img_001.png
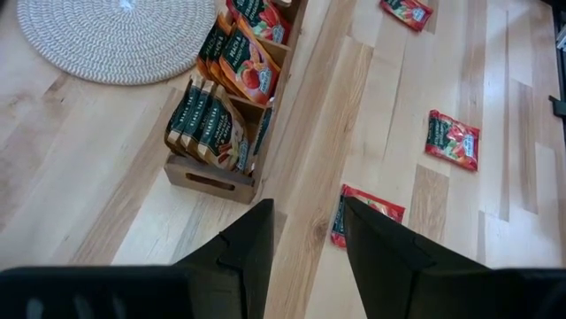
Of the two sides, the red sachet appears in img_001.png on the right.
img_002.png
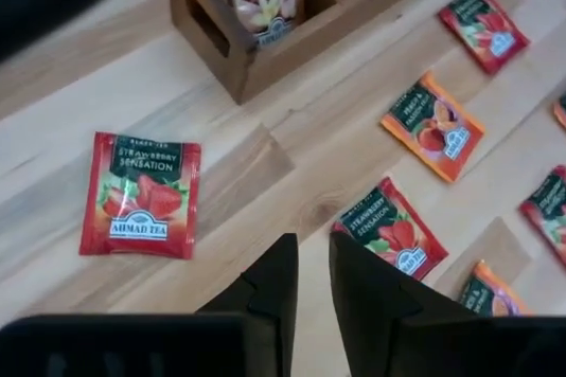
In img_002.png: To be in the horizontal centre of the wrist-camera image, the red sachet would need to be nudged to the right.
